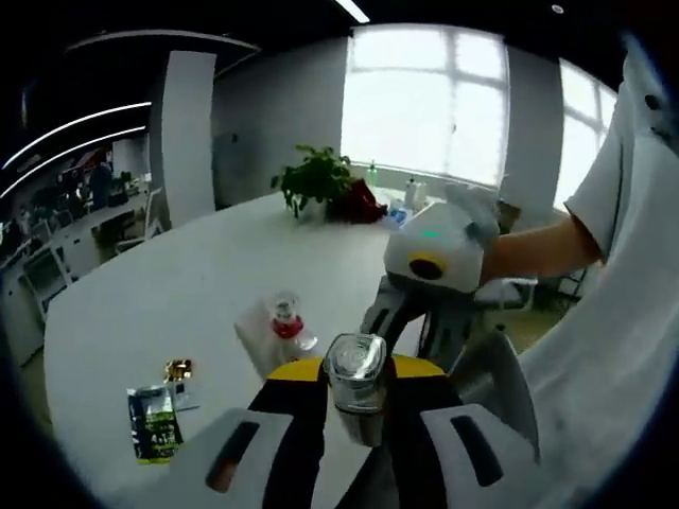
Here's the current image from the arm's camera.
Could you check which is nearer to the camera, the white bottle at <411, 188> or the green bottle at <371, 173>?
the white bottle
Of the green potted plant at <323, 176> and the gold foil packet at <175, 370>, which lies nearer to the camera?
the gold foil packet
